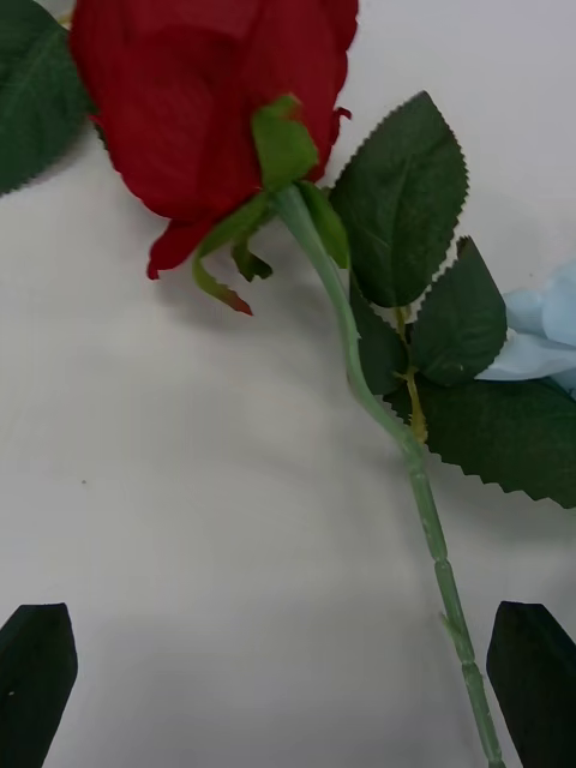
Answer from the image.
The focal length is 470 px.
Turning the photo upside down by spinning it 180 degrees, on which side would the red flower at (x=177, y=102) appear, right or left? Right
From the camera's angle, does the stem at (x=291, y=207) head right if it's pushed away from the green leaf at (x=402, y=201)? No
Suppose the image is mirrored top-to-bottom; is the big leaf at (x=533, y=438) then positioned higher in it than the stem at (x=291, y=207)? Yes
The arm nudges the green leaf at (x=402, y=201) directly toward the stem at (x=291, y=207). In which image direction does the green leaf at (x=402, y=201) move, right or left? Left
